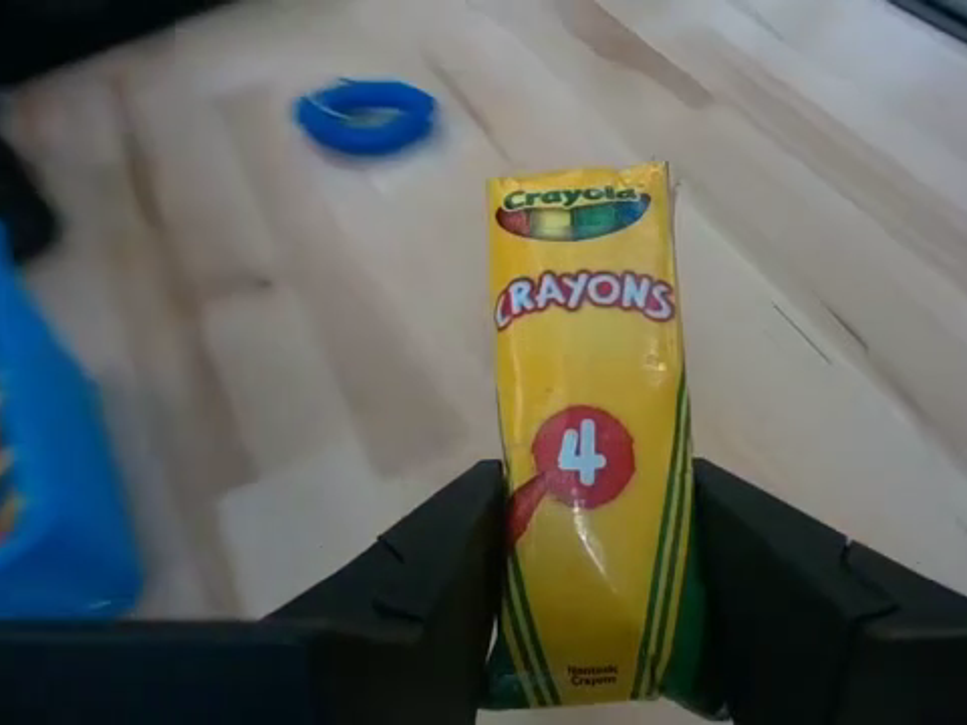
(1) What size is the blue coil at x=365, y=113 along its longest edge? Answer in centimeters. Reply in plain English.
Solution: Somewhere around 5.7 cm.
